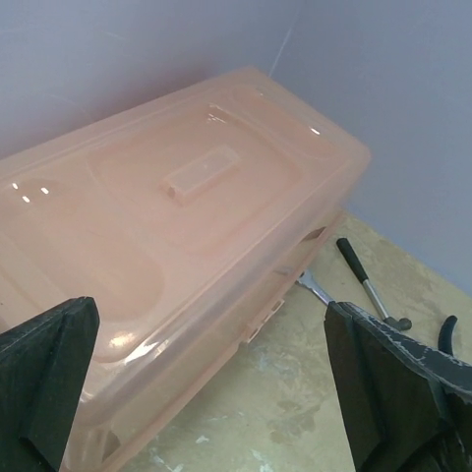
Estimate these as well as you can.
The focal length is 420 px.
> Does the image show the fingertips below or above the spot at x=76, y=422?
above
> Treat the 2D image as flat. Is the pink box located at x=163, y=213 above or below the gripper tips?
above
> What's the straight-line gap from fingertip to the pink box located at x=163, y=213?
around 17.5 cm
